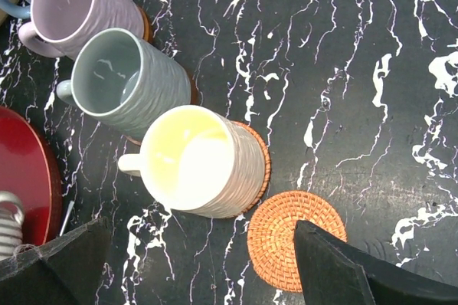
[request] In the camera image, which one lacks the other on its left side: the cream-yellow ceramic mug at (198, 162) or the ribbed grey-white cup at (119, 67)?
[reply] the ribbed grey-white cup
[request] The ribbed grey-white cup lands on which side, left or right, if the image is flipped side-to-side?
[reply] right
